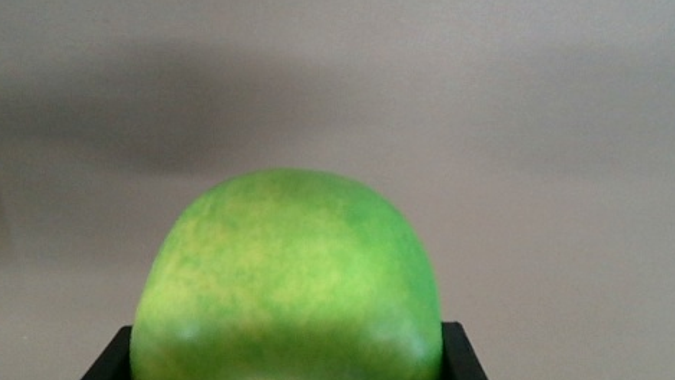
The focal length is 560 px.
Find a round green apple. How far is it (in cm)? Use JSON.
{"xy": [285, 343], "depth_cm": 11.7}
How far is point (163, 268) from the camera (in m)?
0.129
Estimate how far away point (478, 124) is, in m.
0.323
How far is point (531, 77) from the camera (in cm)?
30.8
